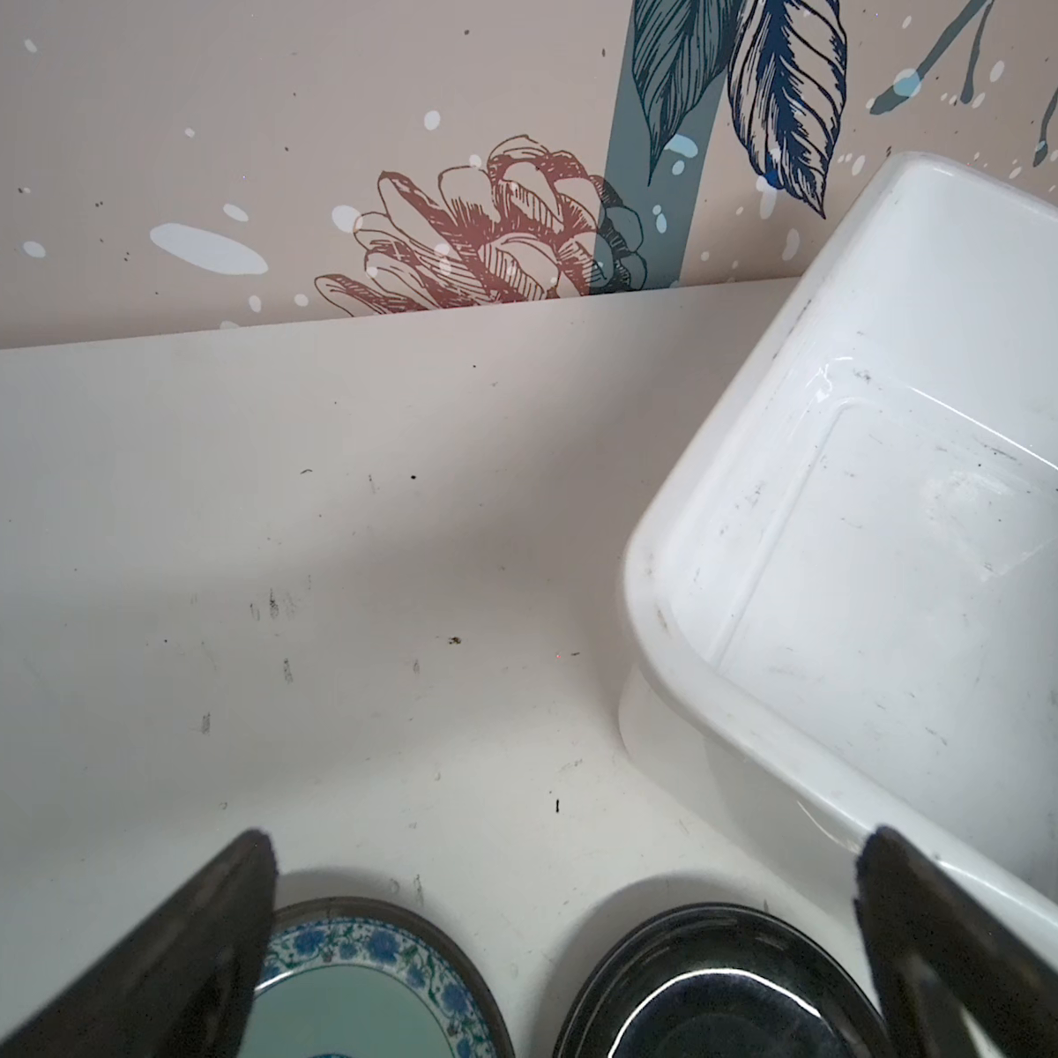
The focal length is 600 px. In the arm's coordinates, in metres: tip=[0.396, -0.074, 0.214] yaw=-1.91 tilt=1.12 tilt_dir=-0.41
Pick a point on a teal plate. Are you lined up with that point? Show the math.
Teal plate: pixel (363, 990)
Spot straight below the gripper: (496, 949)
Offset right in the picture ≈ -0.052 m
Offset up in the picture ≈ -0.013 m
Picture right, in the arm's axes = (cos(yaw), sin(yaw)) = (cos(-1.91), sin(-1.91)) = (-0.333, -0.943)
Picture up, in the arm's axes = (-sin(yaw), cos(yaw)) = (0.943, -0.333)
Move = offset right × picture right + offset up × picture up = -0.052 × (-0.333, -0.943) + (-0.013) × (0.943, -0.333) = (0.005, 0.053) m
New position = tip + move = (0.396, -0.074) + (0.005, 0.053) = (0.401, -0.021) m
Length of the move = √(0.005² + 0.053²) = 0.053 m
Lined up (within 0.02 m)? 0.053 ≥ 0.02, so no
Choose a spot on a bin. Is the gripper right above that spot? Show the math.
Bin: pixel (912, 549)
Spot straight below the gripper: (496, 949)
Offset right in the picture ≈ 0.266 m
Offset up in the picture ≈ 0.204 m
Picture right, in the arm's axes = (cos(yaw), sin(yaw)) = (cos(-1.91), sin(-1.91)) = (-0.333, -0.943)
Picture up, in the arm's axes = (-sin(yaw), cos(yaw)) = (0.943, -0.333)
Move = offset right × picture right + offset up × picture up = 0.266 × (-0.333, -0.943) + 0.204 × (0.943, -0.333) = (0.104, -0.319) m
New position = tip + move = (0.396, -0.074) + (0.104, -0.319) = (0.500, -0.393) m
Length of the move = √(0.104² + (-0.319)²) = 0.336 m
Lined up (within 0.02 m)? 0.336 ≥ 0.02, so no
